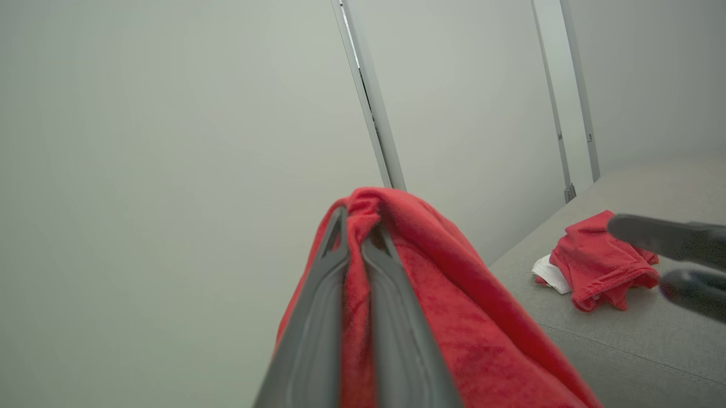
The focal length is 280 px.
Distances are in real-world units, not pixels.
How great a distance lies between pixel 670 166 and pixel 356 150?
1.000 metres

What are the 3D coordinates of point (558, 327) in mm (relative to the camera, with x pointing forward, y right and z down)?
(427, 309, 208)

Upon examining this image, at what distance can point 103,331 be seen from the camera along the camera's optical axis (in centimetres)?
44.6

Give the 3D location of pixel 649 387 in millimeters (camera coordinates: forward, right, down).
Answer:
(320, 360, 241)

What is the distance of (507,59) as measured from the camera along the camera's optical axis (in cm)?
112.3

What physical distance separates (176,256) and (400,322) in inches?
22.81

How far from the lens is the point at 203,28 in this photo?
1.760 ft

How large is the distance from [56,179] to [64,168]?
2.0 centimetres

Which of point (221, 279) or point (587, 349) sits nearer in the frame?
point (587, 349)

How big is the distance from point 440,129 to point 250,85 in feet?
1.929

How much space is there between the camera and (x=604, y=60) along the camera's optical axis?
1126 millimetres

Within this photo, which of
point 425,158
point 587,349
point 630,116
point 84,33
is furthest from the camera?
point 630,116

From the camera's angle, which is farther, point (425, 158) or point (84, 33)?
point (425, 158)

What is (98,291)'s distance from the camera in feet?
1.461

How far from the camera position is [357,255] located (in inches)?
3.11

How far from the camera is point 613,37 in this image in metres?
1.067

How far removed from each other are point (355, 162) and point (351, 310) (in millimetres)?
669

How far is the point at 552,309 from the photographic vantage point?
17.83 inches

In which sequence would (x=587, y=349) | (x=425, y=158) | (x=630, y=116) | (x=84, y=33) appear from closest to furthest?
1. (x=587, y=349)
2. (x=84, y=33)
3. (x=425, y=158)
4. (x=630, y=116)

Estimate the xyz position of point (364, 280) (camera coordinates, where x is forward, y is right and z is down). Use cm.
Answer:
(7.5, 0.0, 2.3)

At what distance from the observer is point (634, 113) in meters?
1.099

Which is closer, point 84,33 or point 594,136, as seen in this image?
point 84,33

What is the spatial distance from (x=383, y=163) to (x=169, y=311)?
0.589 meters
